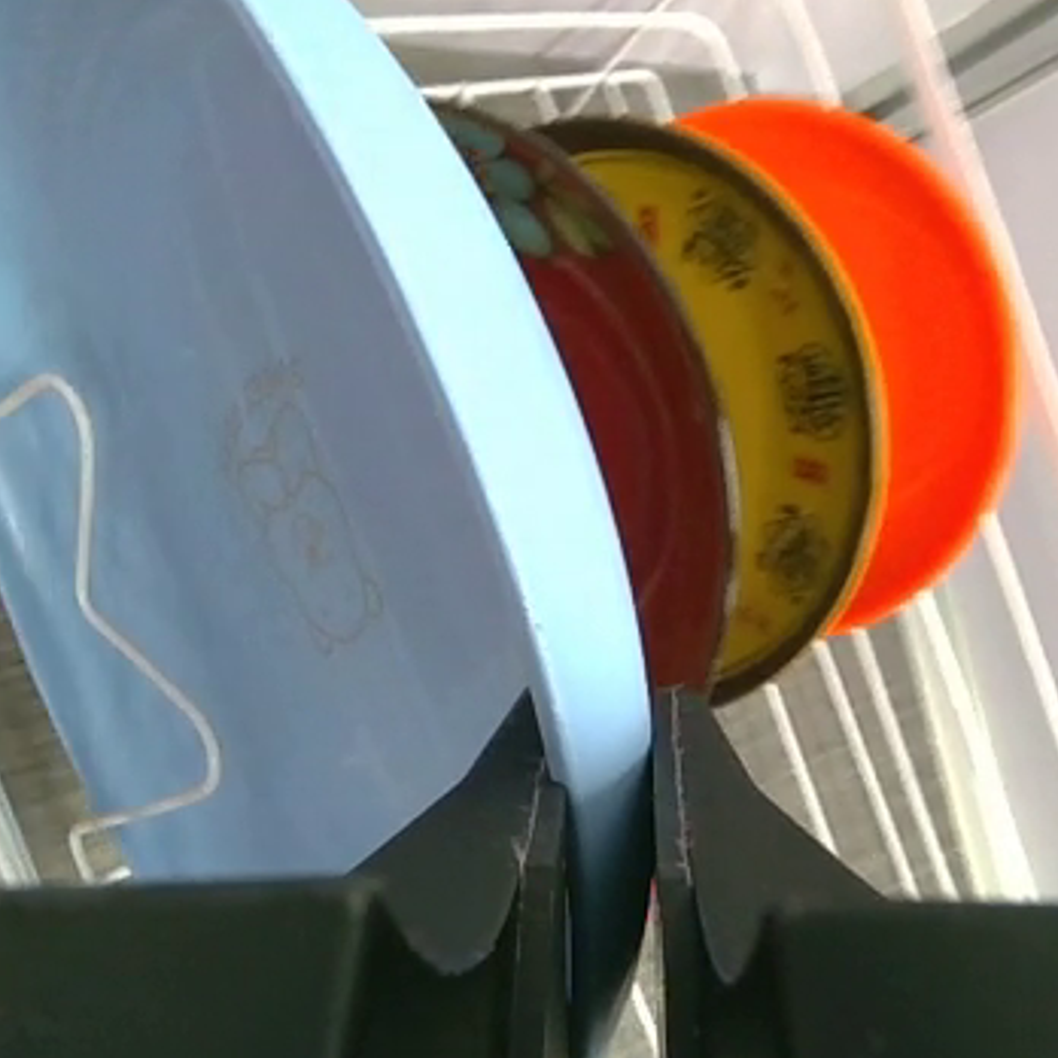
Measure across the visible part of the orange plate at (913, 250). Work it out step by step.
Physical size ≈ 12.8 cm
Edge pixels: (814, 105), (950, 566)
Size in the image = sqrt((950 - 814)^2 + (566 - 105)^2) = 481 px
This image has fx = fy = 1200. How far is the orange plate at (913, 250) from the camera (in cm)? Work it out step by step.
Depth = focal length * physical size / size in the image = 1200 * 12.8 / 481 = 31.9 cm
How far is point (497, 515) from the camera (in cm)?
10.0
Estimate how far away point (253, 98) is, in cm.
14.4
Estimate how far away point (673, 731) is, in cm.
11.9
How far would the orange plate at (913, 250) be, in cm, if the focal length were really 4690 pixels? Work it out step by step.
Depth = focal length * physical size / size in the image = 4690 * 12.8 / 481 = 124.8 cm
